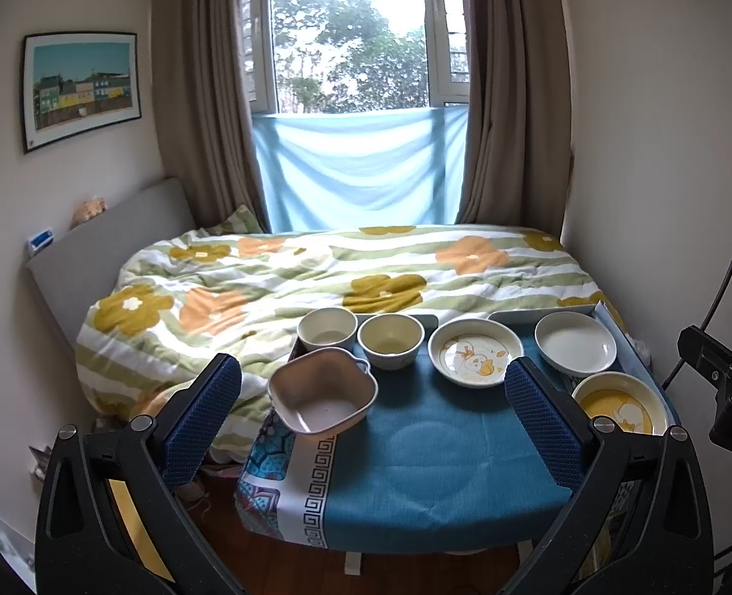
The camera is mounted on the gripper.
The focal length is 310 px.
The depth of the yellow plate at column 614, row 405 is 376 millimeters.
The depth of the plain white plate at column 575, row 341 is 524 millimeters.
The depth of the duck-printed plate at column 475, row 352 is 546 millimeters.
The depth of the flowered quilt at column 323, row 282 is 1116 millimeters.
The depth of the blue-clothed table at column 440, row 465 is 377 millimeters.
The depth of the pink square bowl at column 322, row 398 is 491 millimeters.
